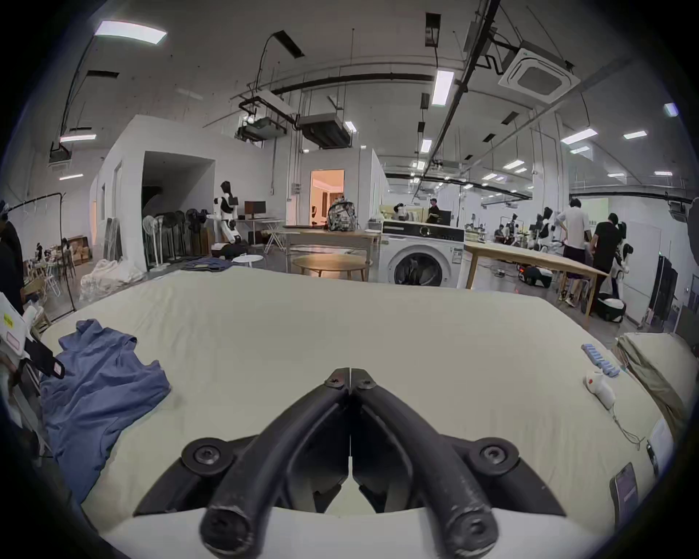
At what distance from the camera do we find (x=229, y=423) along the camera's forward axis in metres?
0.239

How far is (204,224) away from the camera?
410.9 centimetres

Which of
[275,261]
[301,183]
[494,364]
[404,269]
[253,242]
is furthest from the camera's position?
[301,183]

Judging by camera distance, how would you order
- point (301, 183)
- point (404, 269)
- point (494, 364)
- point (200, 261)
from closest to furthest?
point (494, 364) → point (200, 261) → point (404, 269) → point (301, 183)

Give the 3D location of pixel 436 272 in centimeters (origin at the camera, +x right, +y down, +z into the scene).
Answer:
(63.1, -4.9, 141.0)

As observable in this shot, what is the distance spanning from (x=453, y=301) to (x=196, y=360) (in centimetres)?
87.1

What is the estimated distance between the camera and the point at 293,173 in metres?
5.857

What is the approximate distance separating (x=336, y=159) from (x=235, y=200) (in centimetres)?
383.6

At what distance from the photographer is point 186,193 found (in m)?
4.222

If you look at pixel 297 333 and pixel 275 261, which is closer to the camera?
pixel 297 333

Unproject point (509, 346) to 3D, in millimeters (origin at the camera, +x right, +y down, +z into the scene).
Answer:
(448, 188, 446)

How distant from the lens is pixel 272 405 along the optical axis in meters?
0.293

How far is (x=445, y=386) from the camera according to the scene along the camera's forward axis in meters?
0.343

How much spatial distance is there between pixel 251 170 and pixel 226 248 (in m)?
3.186

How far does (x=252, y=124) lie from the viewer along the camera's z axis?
163.71 inches

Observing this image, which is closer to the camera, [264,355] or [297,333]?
[264,355]

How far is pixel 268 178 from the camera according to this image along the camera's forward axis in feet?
18.839

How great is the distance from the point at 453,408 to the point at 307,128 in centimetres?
612.4

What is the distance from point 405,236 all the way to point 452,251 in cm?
35.2

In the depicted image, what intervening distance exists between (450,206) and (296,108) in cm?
642.1

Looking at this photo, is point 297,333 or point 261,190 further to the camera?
point 261,190

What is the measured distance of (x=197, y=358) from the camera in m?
0.363

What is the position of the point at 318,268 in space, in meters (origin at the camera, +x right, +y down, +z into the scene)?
(-0.251, -0.088, 1.684)
